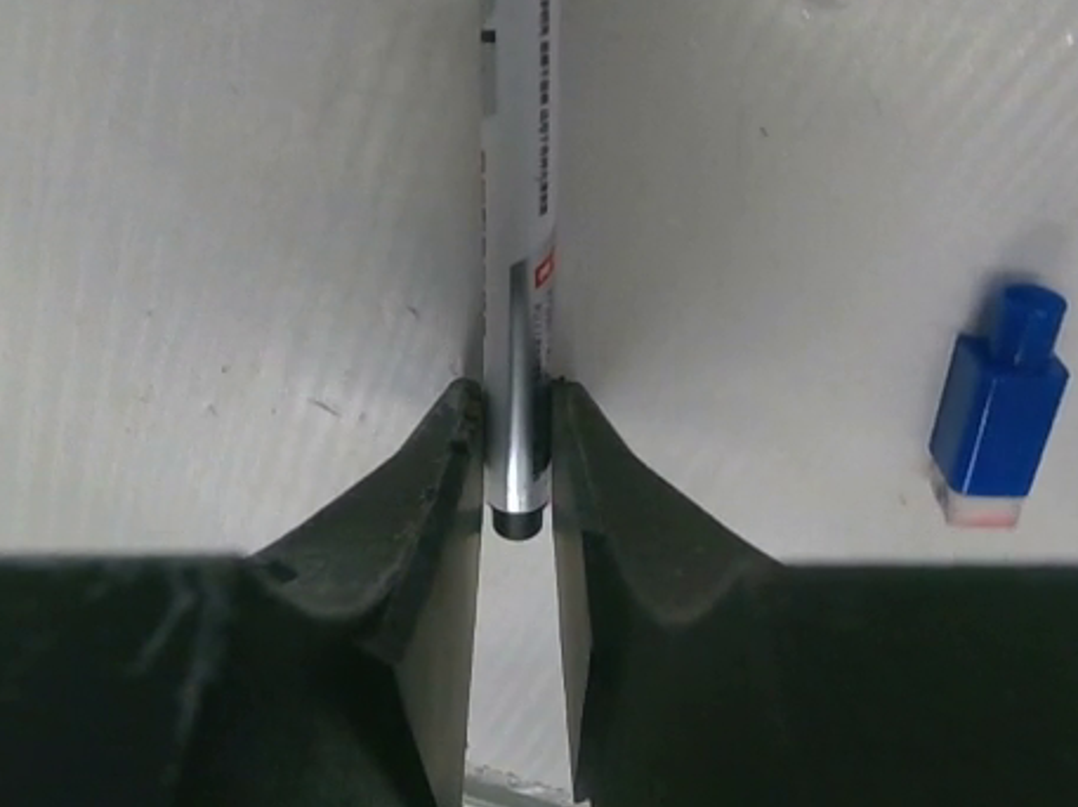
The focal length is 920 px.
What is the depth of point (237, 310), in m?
0.148
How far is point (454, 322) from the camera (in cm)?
14.6
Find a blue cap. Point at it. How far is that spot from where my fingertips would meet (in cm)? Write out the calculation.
Where the fingertips would meet: pixel (518, 403), depth ≈ 14.9 cm
Blue cap: pixel (1008, 381), depth ≈ 13.4 cm
Forward = object depth − fingertip depth = 13.4 − 14.9 = -1.5 cm
Right of the fingertips ≈ 7.2 cm
Down from the fingertips ≈ -0.5 cm
Distance = √(forward² + right² + down²) = √((-1.5)² + 7.2² + (-0.5)²) = 7.4 cm
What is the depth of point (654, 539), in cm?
8.5
